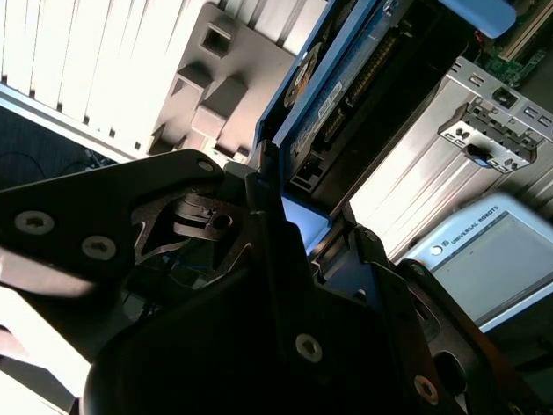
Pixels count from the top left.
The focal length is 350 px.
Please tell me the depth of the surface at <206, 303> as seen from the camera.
approximately 7.3 cm
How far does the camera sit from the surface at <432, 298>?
approximately 11.3 cm
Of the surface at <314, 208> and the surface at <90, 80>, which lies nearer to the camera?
the surface at <314, 208>
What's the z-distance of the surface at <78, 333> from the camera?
approximately 6.3 cm
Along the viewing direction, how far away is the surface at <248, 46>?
approximately 41.7 cm
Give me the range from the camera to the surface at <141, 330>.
approximately 6.2 cm
